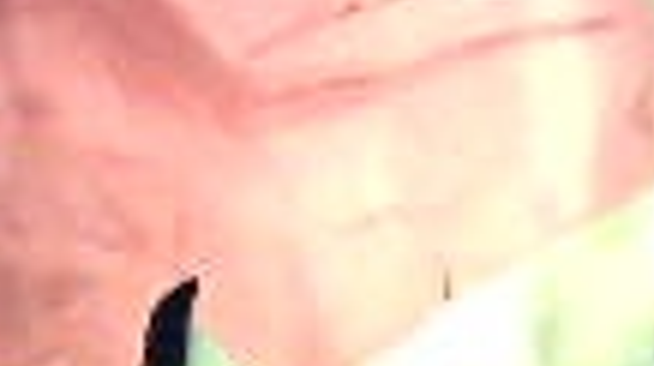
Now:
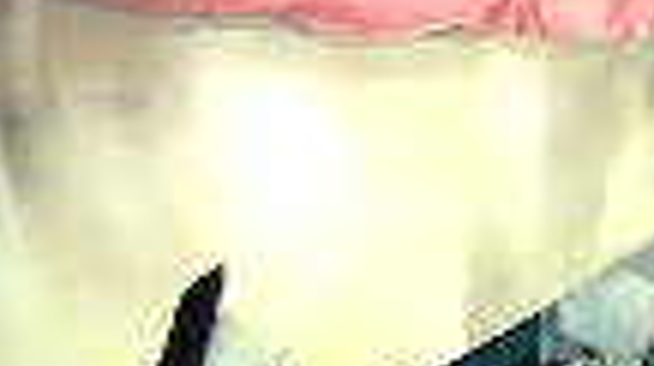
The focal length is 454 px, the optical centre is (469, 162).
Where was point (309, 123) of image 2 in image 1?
[436, 357]
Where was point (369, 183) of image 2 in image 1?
out of view
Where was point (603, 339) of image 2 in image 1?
out of view
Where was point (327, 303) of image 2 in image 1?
out of view
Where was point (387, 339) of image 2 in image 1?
out of view
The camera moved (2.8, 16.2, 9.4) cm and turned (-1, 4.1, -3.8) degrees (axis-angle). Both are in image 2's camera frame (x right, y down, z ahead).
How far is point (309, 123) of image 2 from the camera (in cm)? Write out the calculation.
In image 1: (436, 357)
Lens distortion: too large to triangulate
Estimated depth ~ 23.7 cm
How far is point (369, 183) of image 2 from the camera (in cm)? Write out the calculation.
In image 1: out of view, so can't triangulate
Estimated depth ~ 26.8 cm
